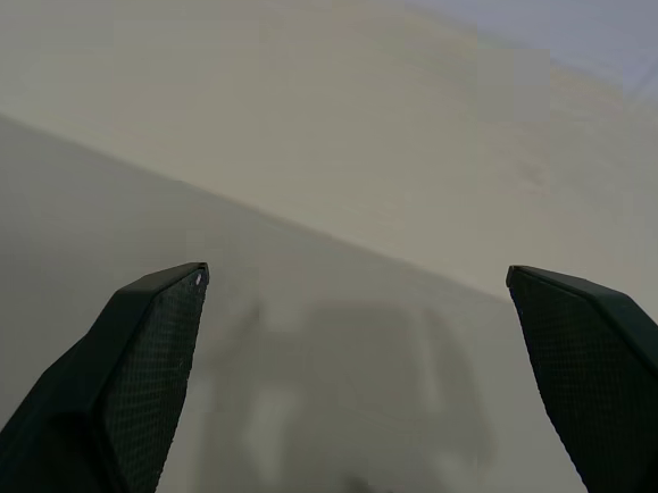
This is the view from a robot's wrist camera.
Which is nearer to us in this shot, pixel column 399, row 360 or pixel column 189, row 340? Return JSON.
Answer: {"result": "pixel column 189, row 340"}
How far does pixel column 584, row 323 lie from the point of view of this shot, in inches? Return JSON.
Answer: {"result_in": 2.9}
Please estimate how far pixel column 298, row 383 lies from pixel column 189, row 340. Give it in inches. Return JSON.
Answer: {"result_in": 2.9}
Checking: how far is pixel column 298, row 383 from my camera right now, in inches? Return JSON.
Answer: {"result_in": 6.2}
distance from camera to pixel column 131, row 428, in inches? Return JSON.
Answer: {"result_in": 2.5}
Please compute the straight-line distance between pixel column 131, row 428 and pixel column 399, row 360. Give it in inches. Return JSON.
Answer: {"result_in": 5.0}
How far apart, point to point, are pixel column 147, row 454 and pixel column 584, row 323, in inches? Return JSON.
Answer: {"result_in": 3.0}
How far from the camera would you say pixel column 158, row 442 is, in inches? Return JSON.
Answer: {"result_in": 2.9}
